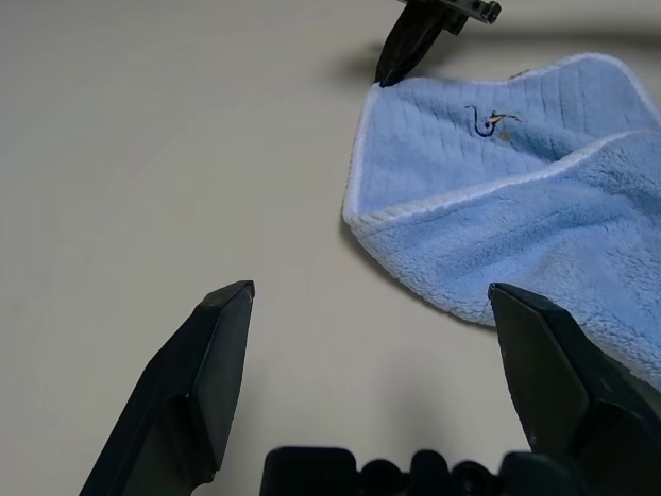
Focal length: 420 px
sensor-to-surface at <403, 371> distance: 20 centimetres
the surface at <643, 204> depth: 24 centimetres
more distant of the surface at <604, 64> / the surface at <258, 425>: the surface at <604, 64>
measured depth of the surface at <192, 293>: 25 centimetres
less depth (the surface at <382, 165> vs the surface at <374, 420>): the surface at <374, 420>
